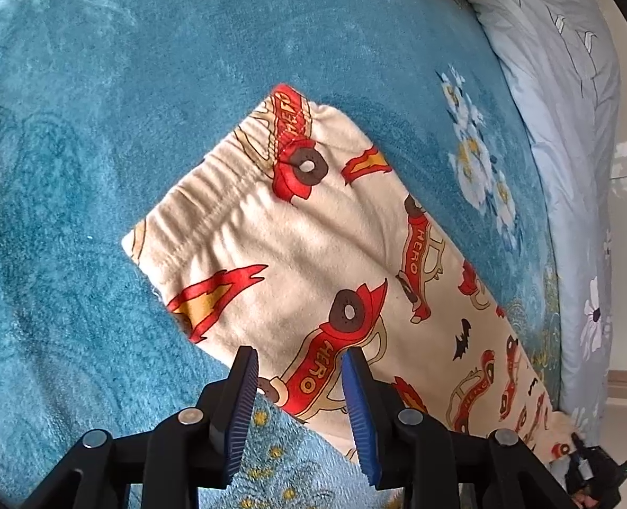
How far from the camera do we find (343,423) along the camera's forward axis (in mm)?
160

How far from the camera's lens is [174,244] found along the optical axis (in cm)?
12.4

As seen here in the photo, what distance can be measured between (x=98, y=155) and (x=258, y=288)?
0.337 feet

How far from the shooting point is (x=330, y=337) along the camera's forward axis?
164 millimetres

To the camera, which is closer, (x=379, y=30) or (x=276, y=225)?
(x=276, y=225)

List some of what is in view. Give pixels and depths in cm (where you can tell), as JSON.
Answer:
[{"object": "quilt", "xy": [556, 56]}, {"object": "blanket", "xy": [53, 151], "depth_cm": 11.4}, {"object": "pants", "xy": [328, 262], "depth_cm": 16.8}]

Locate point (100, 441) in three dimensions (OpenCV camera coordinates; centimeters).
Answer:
(-5.1, 4.5, 5.7)

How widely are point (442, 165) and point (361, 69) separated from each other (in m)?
0.118

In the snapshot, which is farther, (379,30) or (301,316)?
(379,30)

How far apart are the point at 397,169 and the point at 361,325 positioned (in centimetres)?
13.0

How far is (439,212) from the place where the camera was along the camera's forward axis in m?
0.270

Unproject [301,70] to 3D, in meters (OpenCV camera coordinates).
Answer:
(-0.007, -0.128, 0.202)

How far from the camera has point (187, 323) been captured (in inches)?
5.20

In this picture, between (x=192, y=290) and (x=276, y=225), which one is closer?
(x=192, y=290)

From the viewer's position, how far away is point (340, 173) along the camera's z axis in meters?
0.181

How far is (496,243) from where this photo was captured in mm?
335

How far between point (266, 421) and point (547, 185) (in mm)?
579

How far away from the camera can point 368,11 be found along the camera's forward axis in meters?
0.262
